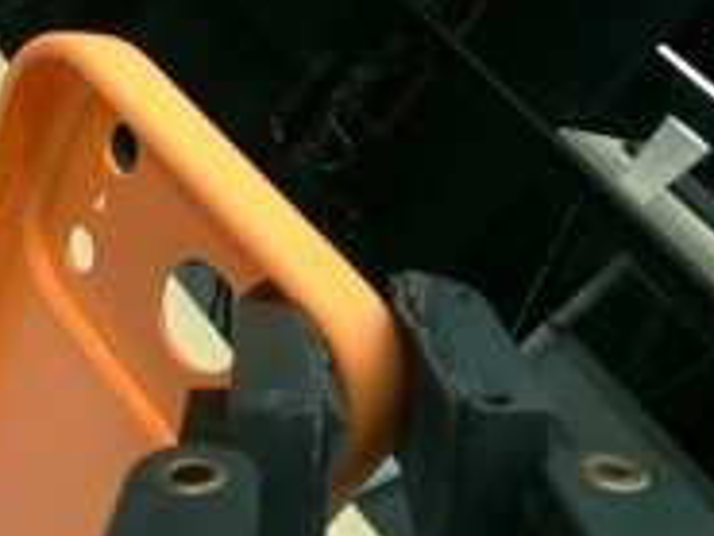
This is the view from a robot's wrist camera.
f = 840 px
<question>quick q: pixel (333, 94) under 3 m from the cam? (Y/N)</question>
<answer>Y</answer>
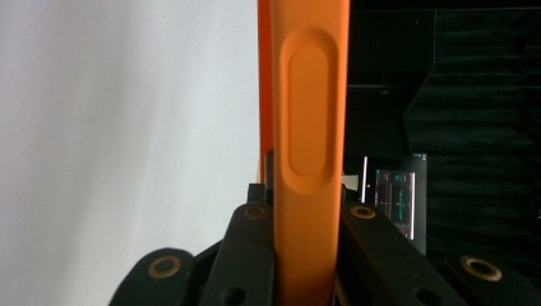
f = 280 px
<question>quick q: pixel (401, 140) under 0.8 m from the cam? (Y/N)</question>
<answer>N</answer>
